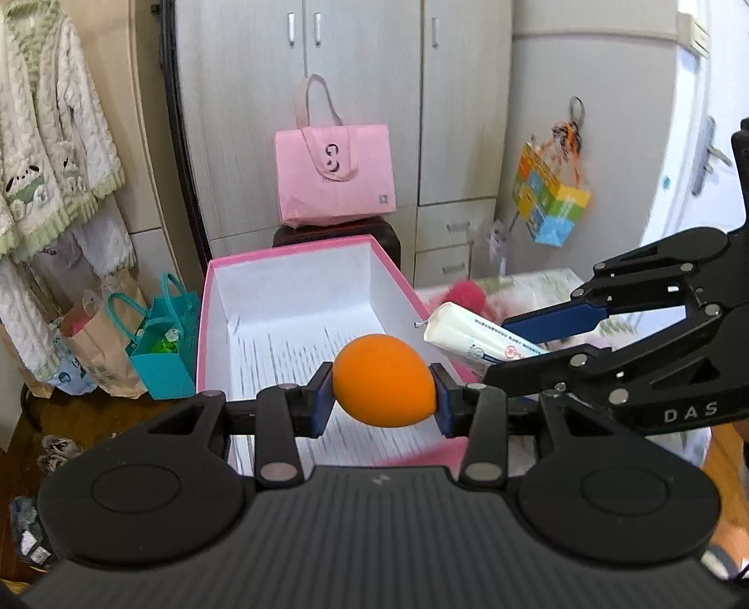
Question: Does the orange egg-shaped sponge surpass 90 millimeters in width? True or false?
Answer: False

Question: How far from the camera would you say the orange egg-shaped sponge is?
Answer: 122 millimeters

